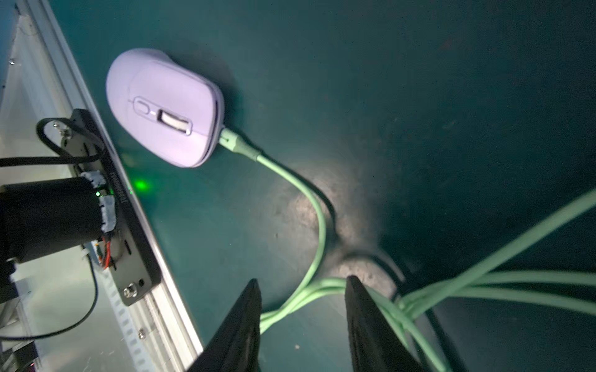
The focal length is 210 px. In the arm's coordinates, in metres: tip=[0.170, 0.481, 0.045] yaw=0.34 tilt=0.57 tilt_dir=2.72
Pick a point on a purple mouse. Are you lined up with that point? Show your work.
Purple mouse: pixel (164, 109)
Where the gripper would land: (321, 263)
Error right in the image ~ -0.090 m
Error up in the image ~ 0.085 m
Image right, in the arm's axes = (cos(yaw), sin(yaw)) = (cos(0.34), sin(0.34)) = (0.943, 0.333)
Image up, in the arm's axes = (-sin(yaw), cos(yaw)) = (-0.333, 0.943)
Move = error right * image right + error up * image up = -0.090 * (0.943, 0.333) + 0.085 * (-0.333, 0.943) = (-0.113, 0.050) m
Goal = tip + move = (0.170, 0.481) + (-0.113, 0.050) = (0.057, 0.531) m
Distance to move = sqrt((-0.113)**2 + 0.050**2) = 0.124 m
Lined up (within 0.02 m)? 0.124 >= 0.02, so no
